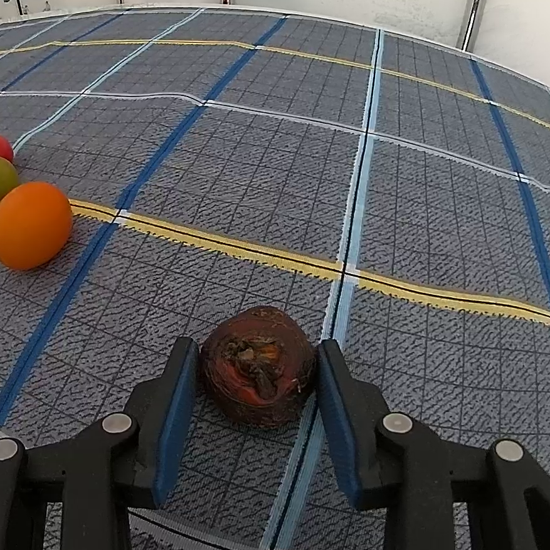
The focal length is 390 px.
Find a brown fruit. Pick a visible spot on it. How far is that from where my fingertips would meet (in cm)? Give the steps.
Where the fingertips would meet: at (257, 358), depth ≈ 12.9 cm
Brown fruit: at (258, 365), depth ≈ 10.4 cm
Ahead = object depth - fingertip depth = 10.4 - 12.9 = -2.5 cm
Right of the fingertips ≈ 0.0 cm
Down from the fingertips ≈ -0.5 cm
Total distance = sqrt(ahead^2 + right^2 + down^2) = sqrt((-2.5)^2 + 0.0^2 + (-0.5)^2) = 2.5 cm
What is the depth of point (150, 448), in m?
0.071
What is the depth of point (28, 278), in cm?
14.5
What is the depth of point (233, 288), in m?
0.145
